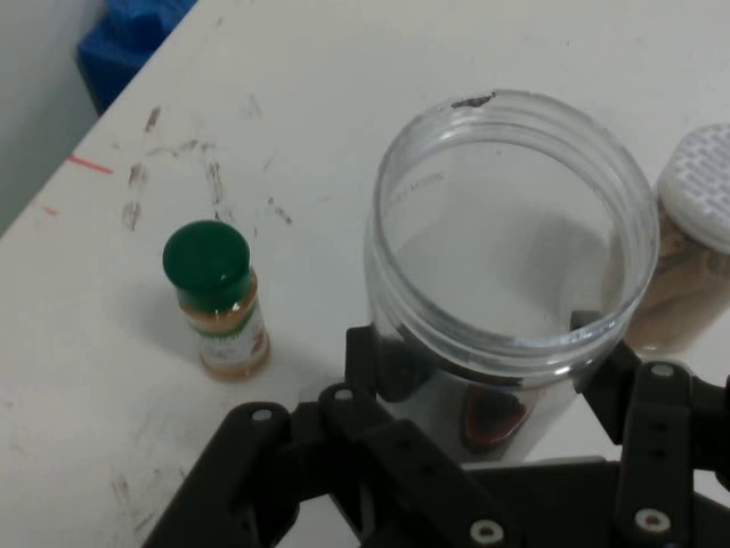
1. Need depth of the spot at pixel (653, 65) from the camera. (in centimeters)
Around 51.5 centimeters
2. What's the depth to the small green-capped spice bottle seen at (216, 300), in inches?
Around 11.8 inches
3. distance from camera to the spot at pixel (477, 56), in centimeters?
Around 51.5 centimeters
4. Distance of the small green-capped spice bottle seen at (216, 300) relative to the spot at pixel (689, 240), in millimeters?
Around 209 millimeters
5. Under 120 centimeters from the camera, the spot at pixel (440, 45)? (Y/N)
Y
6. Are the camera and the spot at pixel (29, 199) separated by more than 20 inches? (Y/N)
Y
